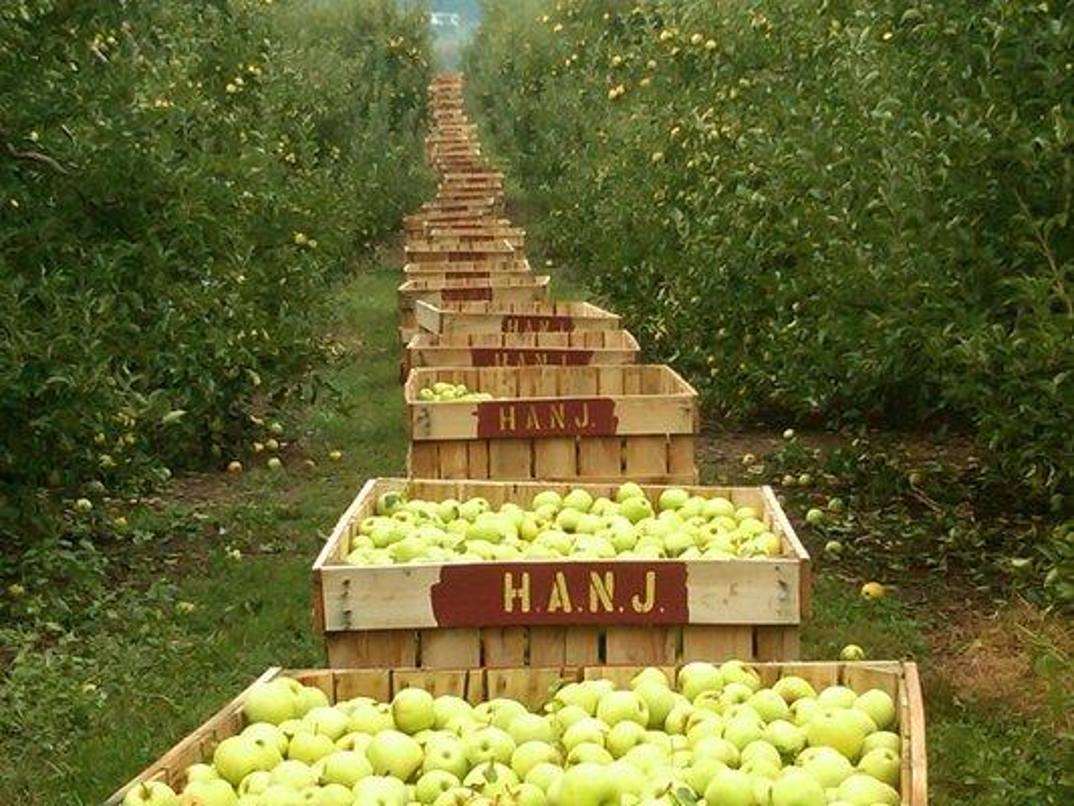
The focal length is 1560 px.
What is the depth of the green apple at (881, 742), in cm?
354.7
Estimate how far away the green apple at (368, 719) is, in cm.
377.9
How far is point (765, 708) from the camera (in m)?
3.77
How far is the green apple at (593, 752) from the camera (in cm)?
343.4
